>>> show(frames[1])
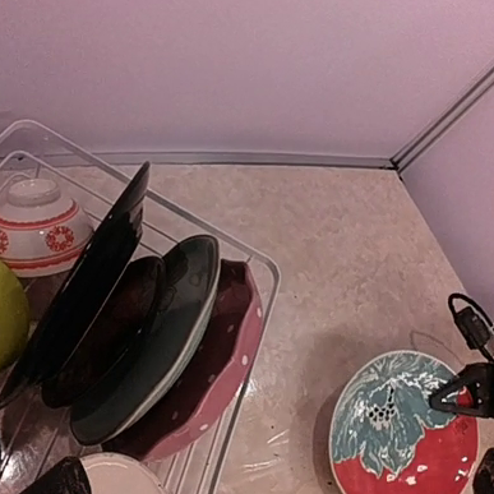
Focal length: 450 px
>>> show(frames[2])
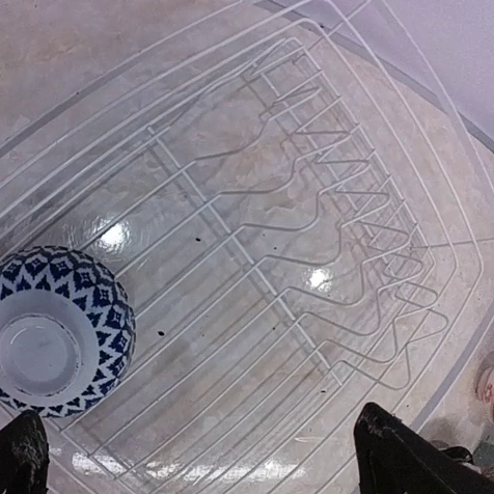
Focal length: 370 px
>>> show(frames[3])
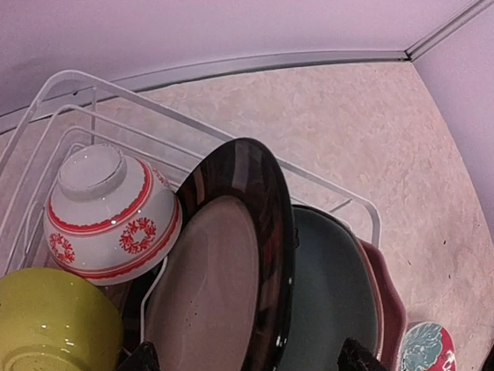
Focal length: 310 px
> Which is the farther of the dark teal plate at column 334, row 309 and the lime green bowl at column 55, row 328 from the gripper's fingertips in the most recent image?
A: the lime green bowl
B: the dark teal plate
A: the lime green bowl
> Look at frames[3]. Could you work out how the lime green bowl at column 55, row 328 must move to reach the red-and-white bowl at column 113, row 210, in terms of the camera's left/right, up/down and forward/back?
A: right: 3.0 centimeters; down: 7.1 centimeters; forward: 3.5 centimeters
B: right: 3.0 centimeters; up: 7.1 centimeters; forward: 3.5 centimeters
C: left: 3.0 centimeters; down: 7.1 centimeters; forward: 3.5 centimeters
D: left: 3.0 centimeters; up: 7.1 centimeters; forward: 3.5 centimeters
B: right: 3.0 centimeters; up: 7.1 centimeters; forward: 3.5 centimeters
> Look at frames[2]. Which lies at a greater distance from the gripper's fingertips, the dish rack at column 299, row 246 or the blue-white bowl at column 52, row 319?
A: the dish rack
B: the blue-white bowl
A: the dish rack
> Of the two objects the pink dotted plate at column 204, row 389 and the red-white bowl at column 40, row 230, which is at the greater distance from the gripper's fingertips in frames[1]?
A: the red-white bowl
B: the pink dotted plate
A: the red-white bowl
